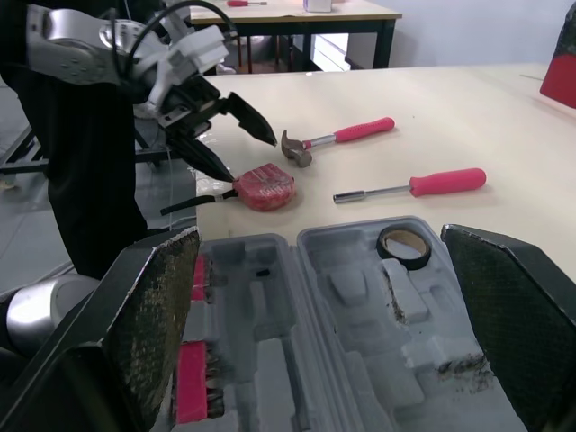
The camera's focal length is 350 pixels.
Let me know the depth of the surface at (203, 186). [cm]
Roughly 39 cm.
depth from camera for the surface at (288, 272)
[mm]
Approximately 273 mm.
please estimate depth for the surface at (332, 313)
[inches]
About 10 in.
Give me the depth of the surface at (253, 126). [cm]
Maybe 41 cm.
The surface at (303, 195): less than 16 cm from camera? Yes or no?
no
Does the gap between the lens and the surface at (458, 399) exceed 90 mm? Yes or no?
yes
